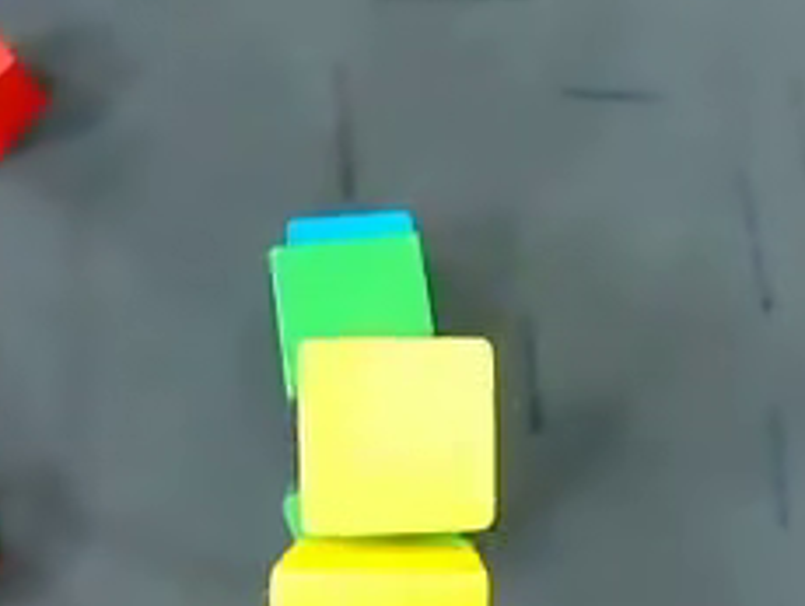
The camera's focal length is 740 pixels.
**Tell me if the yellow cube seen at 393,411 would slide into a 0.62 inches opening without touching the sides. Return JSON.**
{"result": false}

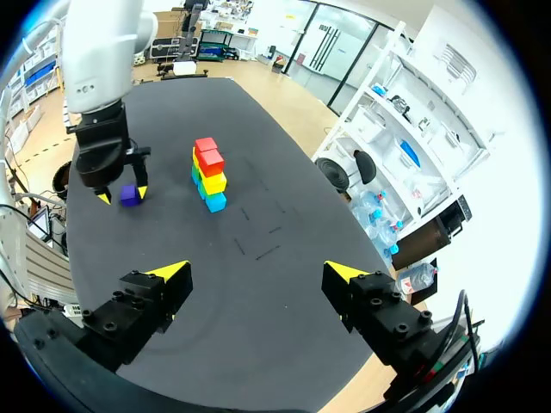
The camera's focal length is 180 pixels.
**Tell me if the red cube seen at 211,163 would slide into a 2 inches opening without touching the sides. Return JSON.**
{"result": true}

